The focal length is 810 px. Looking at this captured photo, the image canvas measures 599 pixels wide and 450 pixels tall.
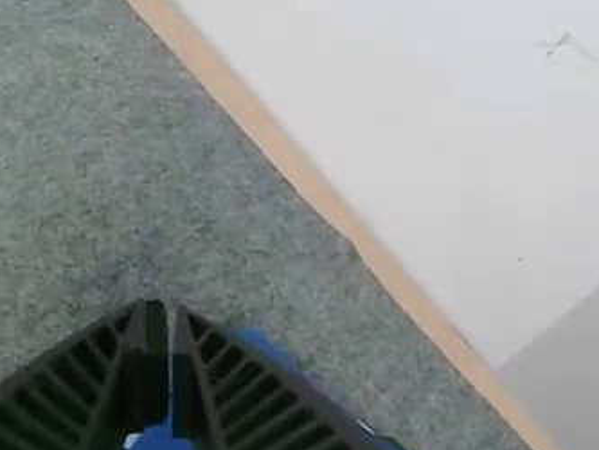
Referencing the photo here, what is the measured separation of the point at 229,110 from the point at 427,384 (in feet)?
0.702

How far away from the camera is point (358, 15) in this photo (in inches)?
18.63

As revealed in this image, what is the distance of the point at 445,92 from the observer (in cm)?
45.3

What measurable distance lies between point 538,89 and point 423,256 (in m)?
0.137

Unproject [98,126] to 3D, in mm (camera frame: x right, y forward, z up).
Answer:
(-124, 488, 60)

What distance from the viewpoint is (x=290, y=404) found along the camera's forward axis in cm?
10.7

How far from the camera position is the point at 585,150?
411mm

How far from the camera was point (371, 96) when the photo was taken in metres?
0.491

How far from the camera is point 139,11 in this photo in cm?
55.8

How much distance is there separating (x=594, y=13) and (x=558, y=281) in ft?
0.478

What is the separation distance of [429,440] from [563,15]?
0.751 feet

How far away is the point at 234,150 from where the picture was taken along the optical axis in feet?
1.695

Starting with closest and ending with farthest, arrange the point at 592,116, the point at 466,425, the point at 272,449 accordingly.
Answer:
the point at 272,449 < the point at 592,116 < the point at 466,425

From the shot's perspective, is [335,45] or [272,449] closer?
[272,449]

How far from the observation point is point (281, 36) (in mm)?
523

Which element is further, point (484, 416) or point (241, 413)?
point (484, 416)

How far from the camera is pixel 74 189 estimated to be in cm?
45.8

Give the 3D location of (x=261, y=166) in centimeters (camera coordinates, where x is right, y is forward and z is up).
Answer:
(-2.4, 51.7, 3.7)

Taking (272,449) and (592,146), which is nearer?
(272,449)

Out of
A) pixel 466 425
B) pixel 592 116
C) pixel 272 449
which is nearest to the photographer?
pixel 272 449

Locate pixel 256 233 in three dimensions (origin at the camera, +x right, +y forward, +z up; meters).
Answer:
(-0.026, 0.486, -0.005)

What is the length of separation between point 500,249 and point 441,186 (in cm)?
4.8

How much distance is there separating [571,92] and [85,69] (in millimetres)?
290
